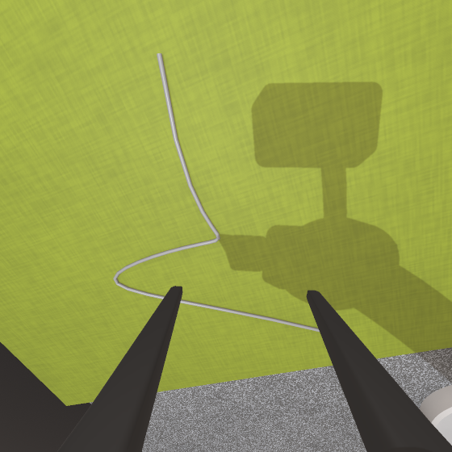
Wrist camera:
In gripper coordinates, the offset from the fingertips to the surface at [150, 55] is six centimetres left, twelve centimetres up and eight centimetres forward.
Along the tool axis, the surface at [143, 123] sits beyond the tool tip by eight centimetres.
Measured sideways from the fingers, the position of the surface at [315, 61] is four centimetres right.
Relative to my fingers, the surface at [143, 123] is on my left.
